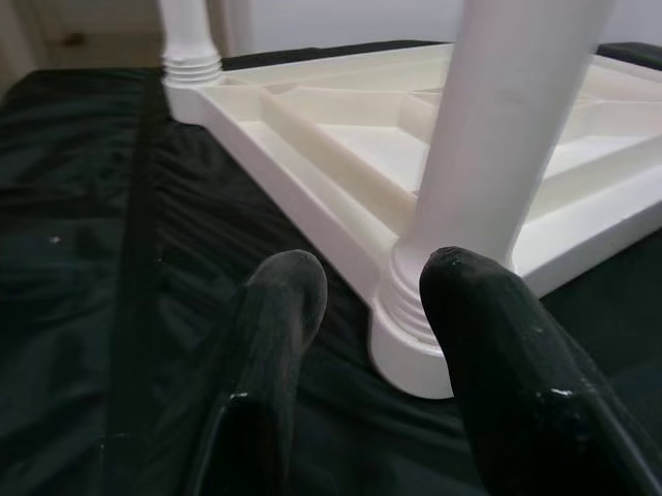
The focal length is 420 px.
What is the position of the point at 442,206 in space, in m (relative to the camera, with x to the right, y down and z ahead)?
(0.036, -0.014, 0.145)

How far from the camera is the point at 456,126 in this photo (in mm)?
130

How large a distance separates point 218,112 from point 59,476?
11.14 inches

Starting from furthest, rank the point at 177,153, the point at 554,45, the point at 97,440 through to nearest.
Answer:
the point at 177,153 > the point at 97,440 > the point at 554,45

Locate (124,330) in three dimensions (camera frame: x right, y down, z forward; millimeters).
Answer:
(-105, 41, 210)

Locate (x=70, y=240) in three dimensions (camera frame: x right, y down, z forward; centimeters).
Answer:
(-16.9, -0.5, 26.9)

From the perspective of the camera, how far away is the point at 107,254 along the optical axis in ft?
0.84

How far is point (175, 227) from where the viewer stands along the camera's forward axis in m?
0.28

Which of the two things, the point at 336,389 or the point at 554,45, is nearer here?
the point at 554,45

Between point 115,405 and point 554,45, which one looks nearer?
point 554,45

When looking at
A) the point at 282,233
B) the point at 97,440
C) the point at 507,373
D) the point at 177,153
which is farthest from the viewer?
the point at 177,153

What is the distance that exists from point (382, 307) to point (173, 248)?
14.6 centimetres

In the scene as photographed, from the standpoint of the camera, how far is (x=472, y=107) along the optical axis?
0.12m

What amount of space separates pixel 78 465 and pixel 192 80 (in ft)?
1.01

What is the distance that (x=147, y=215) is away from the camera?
29.0cm

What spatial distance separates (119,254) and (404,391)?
0.19 m

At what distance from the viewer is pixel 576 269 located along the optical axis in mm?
236

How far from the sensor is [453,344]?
0.279ft

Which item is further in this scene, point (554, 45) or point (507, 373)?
point (554, 45)

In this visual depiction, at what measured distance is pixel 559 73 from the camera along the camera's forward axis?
11.5 cm

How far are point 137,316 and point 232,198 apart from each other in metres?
0.12

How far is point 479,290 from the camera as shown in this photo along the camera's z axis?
75 mm

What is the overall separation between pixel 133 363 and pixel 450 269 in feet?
0.55
